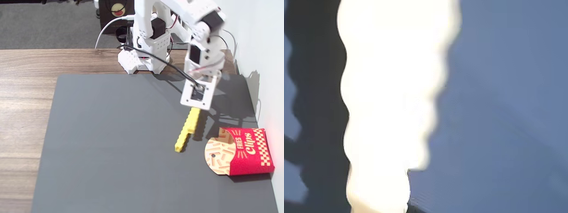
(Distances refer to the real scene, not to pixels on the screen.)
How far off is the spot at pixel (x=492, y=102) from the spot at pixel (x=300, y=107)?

8 cm.

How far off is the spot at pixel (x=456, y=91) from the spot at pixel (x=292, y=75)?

6 cm.

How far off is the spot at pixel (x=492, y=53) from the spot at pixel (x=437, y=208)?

7 cm.

